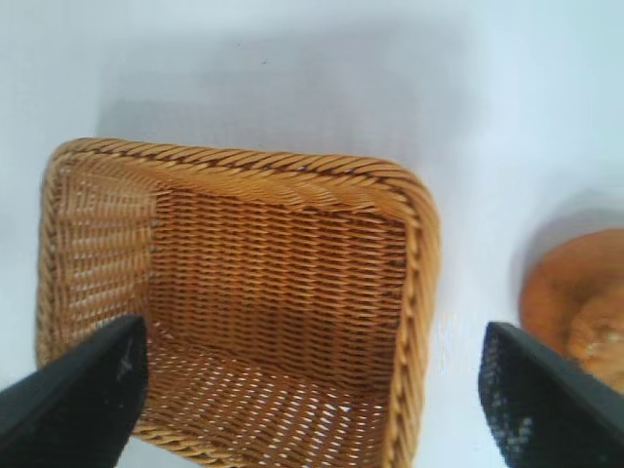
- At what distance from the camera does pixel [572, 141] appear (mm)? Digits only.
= 278
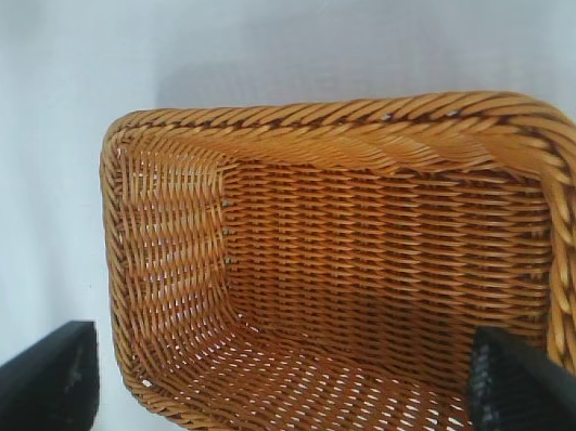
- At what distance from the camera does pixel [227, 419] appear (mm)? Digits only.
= 308
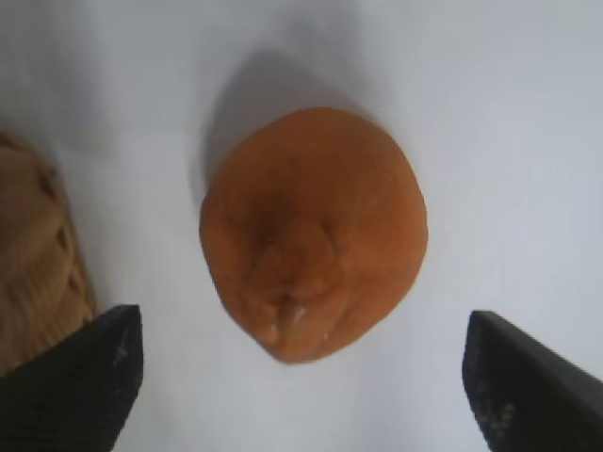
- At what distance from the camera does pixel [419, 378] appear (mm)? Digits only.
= 240
